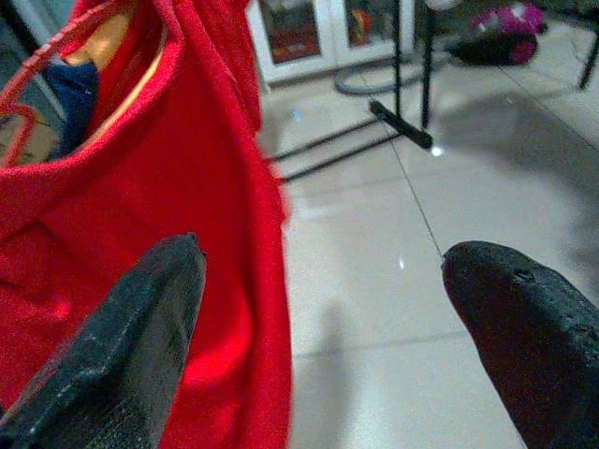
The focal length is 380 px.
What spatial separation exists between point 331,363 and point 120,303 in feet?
2.679

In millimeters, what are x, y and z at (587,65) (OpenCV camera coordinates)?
(941, -511, 1213)

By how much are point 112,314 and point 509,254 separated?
81mm

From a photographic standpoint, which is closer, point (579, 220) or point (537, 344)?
point (537, 344)

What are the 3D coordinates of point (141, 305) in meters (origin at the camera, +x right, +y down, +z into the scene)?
(-0.027, 0.015, 0.065)

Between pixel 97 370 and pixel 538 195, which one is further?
pixel 538 195

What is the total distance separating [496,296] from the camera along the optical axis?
7.9cm

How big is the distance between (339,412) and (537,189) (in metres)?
0.757

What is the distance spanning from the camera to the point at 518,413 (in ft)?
0.238

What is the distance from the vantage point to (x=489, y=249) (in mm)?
87

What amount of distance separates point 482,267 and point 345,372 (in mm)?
783

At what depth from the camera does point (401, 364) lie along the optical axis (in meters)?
0.785

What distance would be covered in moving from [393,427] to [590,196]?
73.9 centimetres

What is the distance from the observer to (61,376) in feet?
0.182

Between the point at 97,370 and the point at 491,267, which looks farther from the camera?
the point at 491,267

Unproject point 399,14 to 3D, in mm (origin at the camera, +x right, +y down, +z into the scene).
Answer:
(312, -640, 1150)

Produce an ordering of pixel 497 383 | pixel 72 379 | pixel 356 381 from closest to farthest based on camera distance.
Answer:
pixel 72 379
pixel 497 383
pixel 356 381

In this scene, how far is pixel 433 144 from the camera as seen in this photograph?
4.114 feet

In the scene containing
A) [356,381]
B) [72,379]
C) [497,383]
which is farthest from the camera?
[356,381]

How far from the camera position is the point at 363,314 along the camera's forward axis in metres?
0.878

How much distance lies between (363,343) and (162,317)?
2.700ft

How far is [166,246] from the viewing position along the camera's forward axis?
3.42 inches

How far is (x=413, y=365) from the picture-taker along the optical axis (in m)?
0.779
